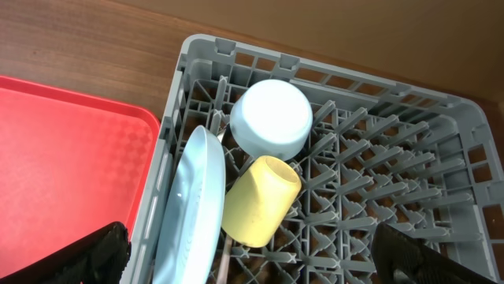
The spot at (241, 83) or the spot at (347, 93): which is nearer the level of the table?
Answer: The spot at (241, 83) is lower.
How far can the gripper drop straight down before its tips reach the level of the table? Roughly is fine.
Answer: The tips are 277 millimeters up.
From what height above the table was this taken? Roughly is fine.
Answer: The camera is at 376 millimeters.
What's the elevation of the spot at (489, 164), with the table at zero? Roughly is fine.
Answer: It's 88 millimeters up.
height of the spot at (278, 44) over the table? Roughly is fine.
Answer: It's 0 millimeters up.
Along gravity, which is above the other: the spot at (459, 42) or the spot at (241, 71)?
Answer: It's the spot at (459, 42).
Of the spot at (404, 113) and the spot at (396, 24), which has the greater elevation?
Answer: The spot at (396, 24) is higher.
